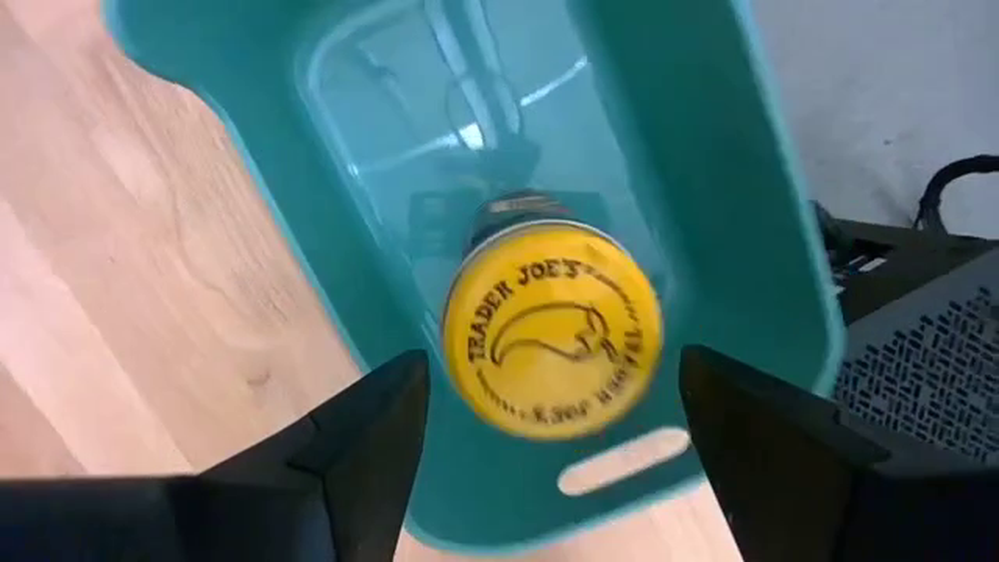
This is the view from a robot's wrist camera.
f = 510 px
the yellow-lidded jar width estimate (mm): 47
